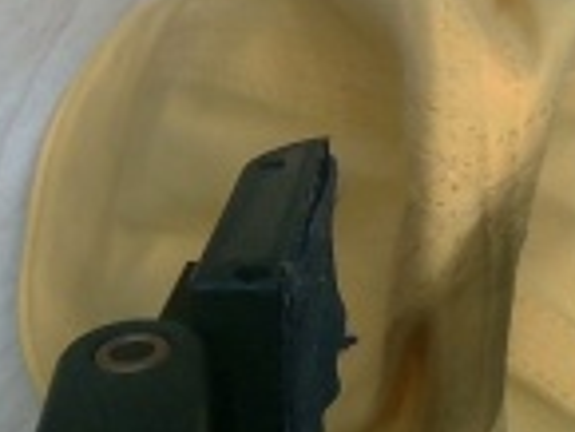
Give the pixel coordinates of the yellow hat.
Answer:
(382,108)

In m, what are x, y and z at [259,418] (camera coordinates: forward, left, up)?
(0.079, 0.002, -0.018)

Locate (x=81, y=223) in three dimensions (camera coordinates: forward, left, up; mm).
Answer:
(227, 52, -2)

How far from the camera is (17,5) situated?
258 millimetres

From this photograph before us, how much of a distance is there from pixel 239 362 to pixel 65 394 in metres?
0.015

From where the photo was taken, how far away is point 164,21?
0.732 ft

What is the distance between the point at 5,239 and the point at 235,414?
18.6 cm

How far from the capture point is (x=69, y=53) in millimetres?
256

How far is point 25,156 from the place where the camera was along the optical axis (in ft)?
0.830

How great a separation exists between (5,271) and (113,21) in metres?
0.078

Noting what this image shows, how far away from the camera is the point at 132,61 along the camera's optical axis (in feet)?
0.762

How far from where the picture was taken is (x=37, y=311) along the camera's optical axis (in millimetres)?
231

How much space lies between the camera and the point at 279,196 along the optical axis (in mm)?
94

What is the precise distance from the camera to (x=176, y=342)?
7.5cm
